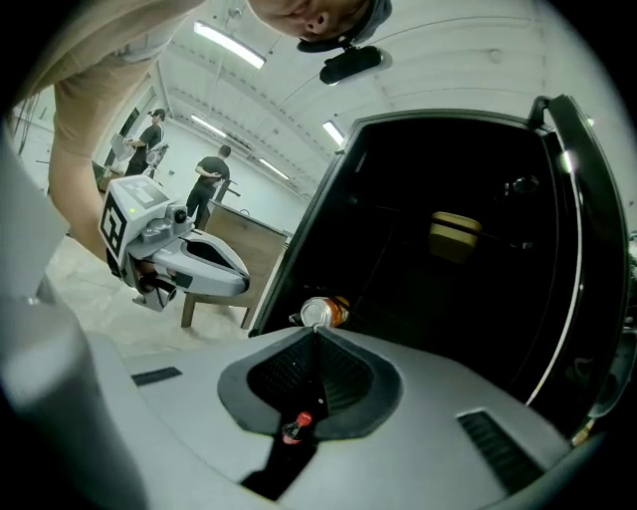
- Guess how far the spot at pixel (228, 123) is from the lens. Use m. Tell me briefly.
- It's roughly 2.99 meters from the lens.
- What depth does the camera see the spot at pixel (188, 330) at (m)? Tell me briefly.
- Maybe 0.66 meters.
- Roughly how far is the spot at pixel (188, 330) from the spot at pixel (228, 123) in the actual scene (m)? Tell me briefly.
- It comes to 4.93 meters.
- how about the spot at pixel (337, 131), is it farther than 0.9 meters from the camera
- yep
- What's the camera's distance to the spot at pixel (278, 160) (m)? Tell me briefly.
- 4.29 meters from the camera.
